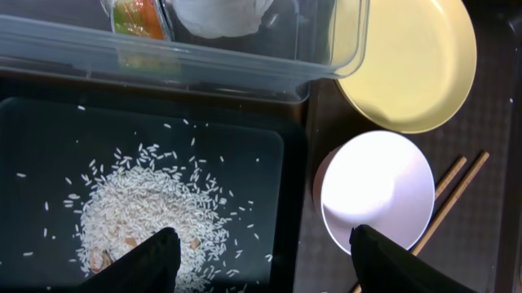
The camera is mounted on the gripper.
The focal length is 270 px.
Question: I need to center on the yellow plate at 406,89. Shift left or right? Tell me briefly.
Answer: Right, I think.

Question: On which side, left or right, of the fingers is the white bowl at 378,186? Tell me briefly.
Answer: I'm going with right.

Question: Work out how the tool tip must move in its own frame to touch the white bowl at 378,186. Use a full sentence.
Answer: Move the gripper 12.5 centimetres right, 9.3 centimetres down and 16.8 centimetres forward.

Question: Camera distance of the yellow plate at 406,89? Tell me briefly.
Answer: Depth: 30.1 centimetres.

